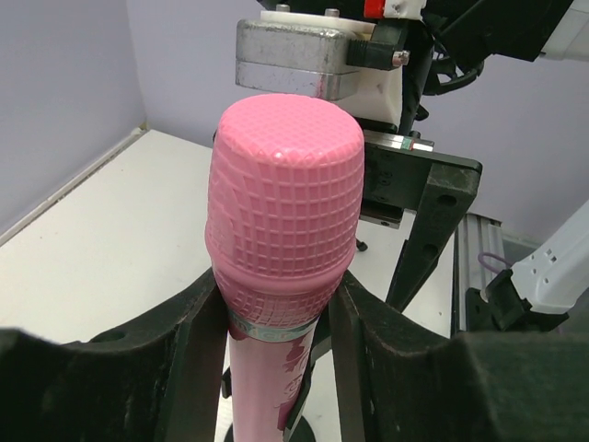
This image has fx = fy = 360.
the pink microphone at x=283, y=207 z distance from camera:
8 centimeters
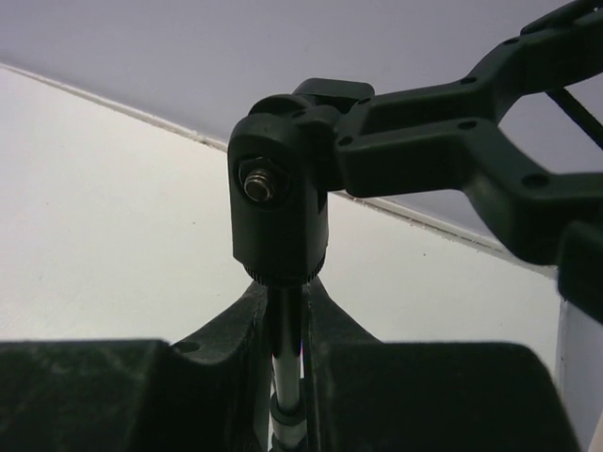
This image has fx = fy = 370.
the clip at x=452, y=155 z distance from camera:
8 centimeters
